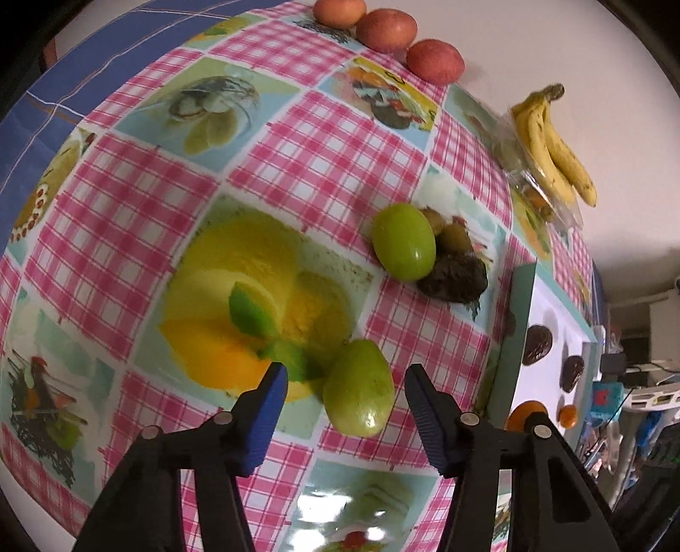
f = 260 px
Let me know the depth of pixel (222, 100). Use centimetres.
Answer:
14.5 centimetres
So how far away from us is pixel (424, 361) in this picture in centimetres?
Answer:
18.1 centimetres
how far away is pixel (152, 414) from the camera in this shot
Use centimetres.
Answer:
10.8 centimetres
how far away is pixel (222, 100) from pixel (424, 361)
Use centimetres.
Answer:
25.8 centimetres
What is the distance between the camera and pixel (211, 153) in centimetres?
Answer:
13.9 centimetres
